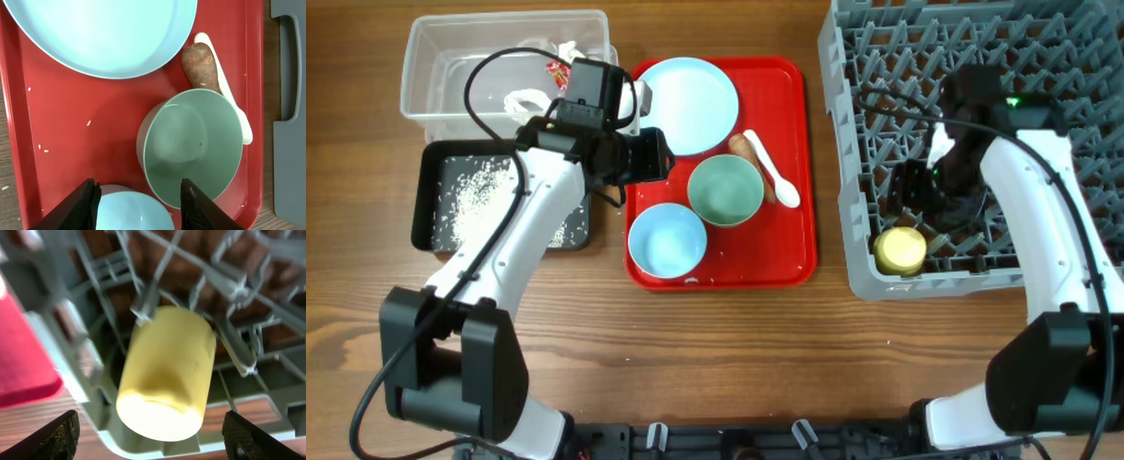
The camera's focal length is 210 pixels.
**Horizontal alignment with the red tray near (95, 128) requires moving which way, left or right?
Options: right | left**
left

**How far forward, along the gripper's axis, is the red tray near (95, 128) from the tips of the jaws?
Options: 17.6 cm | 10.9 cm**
10.9 cm

